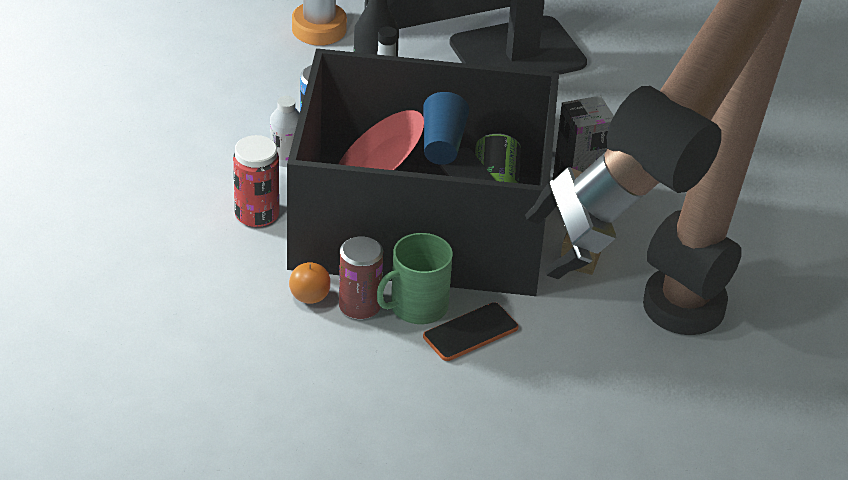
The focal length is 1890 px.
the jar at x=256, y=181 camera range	3.02 m
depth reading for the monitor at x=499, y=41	3.50 m
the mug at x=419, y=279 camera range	2.88 m
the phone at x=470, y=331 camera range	2.93 m
